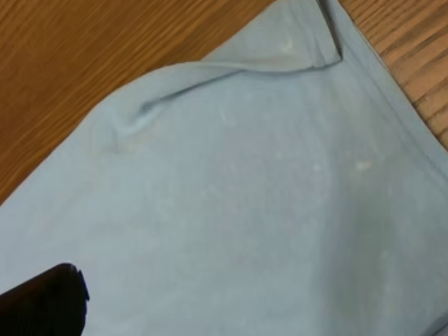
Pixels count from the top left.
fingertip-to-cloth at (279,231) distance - 14 cm
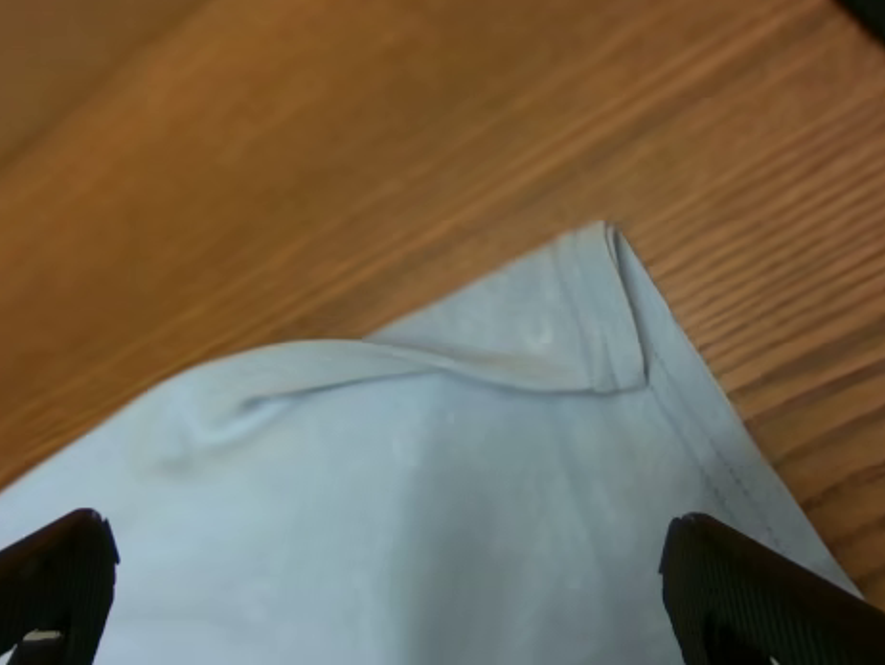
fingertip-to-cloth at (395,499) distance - 11 cm
